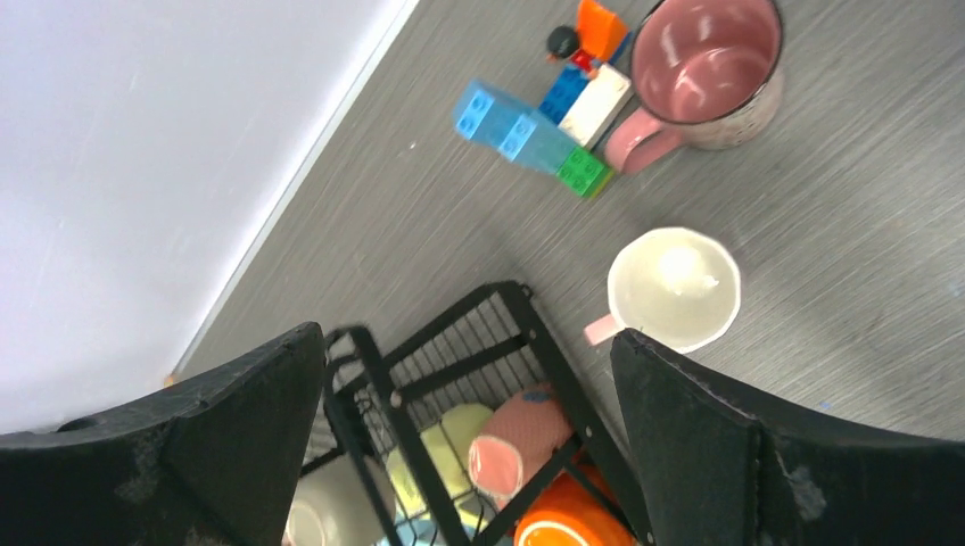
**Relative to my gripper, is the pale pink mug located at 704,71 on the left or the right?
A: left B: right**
B

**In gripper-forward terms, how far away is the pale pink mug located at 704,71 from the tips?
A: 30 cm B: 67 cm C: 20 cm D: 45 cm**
A

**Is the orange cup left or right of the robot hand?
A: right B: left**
A

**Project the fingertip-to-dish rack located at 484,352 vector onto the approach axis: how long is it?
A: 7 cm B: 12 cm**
B

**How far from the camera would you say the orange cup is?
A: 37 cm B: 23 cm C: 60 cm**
A

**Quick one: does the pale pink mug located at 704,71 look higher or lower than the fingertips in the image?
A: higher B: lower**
A

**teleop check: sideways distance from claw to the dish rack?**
Right: 1 cm.

